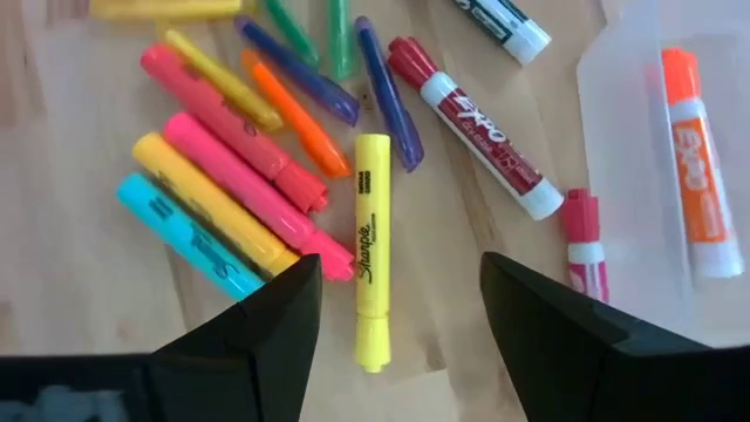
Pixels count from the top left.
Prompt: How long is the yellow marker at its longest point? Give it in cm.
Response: Around 12.0 centimeters

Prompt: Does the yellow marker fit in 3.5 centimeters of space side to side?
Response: Yes

